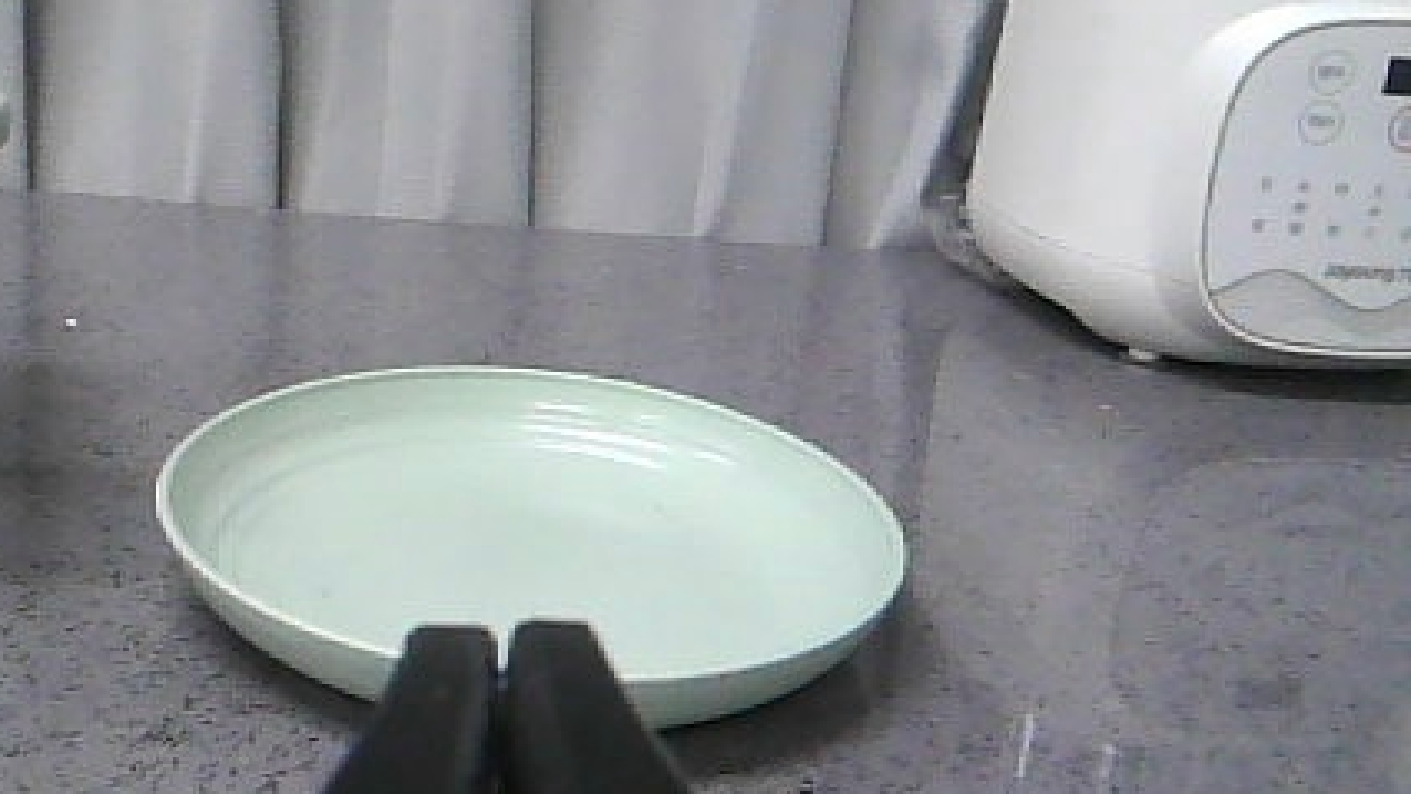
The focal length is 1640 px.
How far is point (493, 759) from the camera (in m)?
0.097
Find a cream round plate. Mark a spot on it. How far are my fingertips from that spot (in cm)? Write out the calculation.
Where the fingertips would meet: pixel (509, 744), depth ≈ 12.0 cm
Cream round plate: pixel (356, 509), depth ≈ 47.2 cm
Forward = object depth - fingertip depth = 47.2 - 12.0 = 35.2 cm
Right of the fingertips ≈ -4.3 cm
Down from the fingertips ≈ 2.0 cm
Total distance = √(forward² + right² + down²) = √(35.2² + (-4.3)² + 2.0²) = 35.5 cm
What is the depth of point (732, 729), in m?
0.390
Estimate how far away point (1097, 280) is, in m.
0.688
